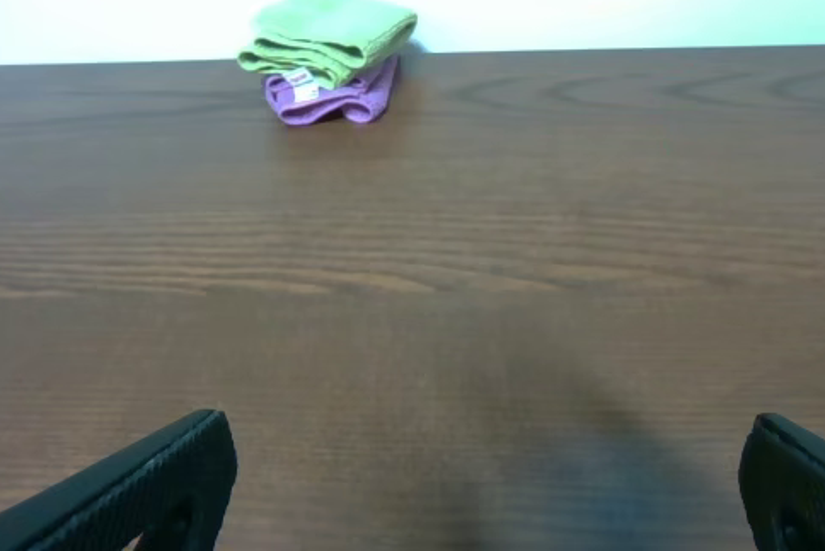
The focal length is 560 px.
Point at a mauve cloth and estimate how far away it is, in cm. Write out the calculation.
Location: (360, 99)
Opposite edges: (272, 106), (391, 86)
Size in the image = √((391 − 272)² + (106 − 86)²) = 121 px
True size ≈ 10.3 cm
Depth = focal length × true size ÷ size in the image = 560 × 10.3 ÷ 121 = 47.7 cm
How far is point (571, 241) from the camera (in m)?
0.355
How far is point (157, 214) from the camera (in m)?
0.390
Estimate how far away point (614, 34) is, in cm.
58.9
